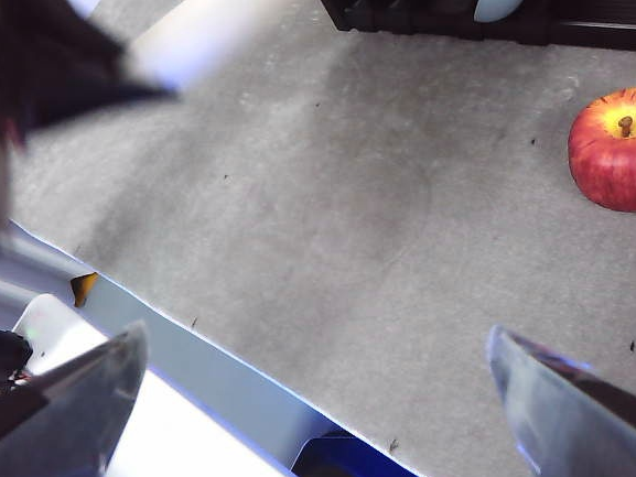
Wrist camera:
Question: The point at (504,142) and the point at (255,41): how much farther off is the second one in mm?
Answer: 205 mm

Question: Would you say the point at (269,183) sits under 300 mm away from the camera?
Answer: nope

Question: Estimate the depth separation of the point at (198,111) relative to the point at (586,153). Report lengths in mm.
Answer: 294 mm

